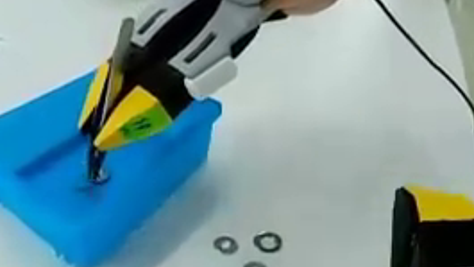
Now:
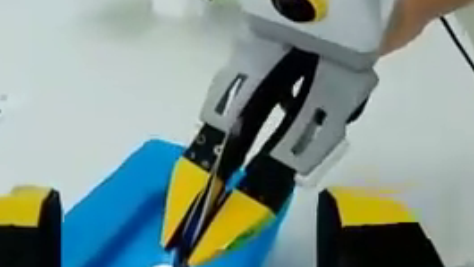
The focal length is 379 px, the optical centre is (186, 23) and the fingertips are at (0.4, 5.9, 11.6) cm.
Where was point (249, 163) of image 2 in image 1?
[154, 69]
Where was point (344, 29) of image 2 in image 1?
out of view
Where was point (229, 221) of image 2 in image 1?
[127, 108]
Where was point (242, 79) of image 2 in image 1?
[163, 12]
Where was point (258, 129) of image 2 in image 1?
[171, 50]
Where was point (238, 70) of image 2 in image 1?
[162, 6]
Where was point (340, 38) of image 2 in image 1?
out of view
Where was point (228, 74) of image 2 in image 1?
[153, 8]
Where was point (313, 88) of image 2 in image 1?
[212, 19]
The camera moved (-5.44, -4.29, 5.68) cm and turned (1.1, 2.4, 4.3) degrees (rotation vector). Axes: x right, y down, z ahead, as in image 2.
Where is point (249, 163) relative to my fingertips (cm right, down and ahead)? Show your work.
Match in image 1: (154, 69)
Lens distortion: small
With the camera's turn undone = (154, 69) rotated by (-1.1, -2.4, -4.3) degrees = (142, 79)
Parallax in x = 142 - 249 = -107 px
Pixels from centre = 142 - 186 = -44 px
Depth = (focal length * move right - pixels from centre * move ahead) / parallax = (379 * (-5.44) - (-44) * 5.68) / (-107) = (-2061.76 - (-249.92)) / (-107) = -1811.84 / (-107) = 16.9 cm
Right of the camera ~ 3.0 cm
Down from the camera ~ 6.6 cm
Offset = (right, down, depth) - fingertips = (3.0, 6.6, 16.9) - (0.4, 5.9, 11.6) = (2.6, 0.7, 5.3) cm
Is that point where the fingertips would close? no
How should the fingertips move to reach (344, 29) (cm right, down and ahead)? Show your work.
Match in image 1: out of view, so can't triangulate
Depth ~ 15.9 cm
Right of the camera ~ 7.0 cm
Down from the camera ~ 0.3 cm
Offset = (right, down, depth) - fingertips = (7.0, 0.3, 15.9) - (0.4, 5.9, 11.6) = (6.6, -5.6, 4.3) cm
Is that point where the fingertips would close? no
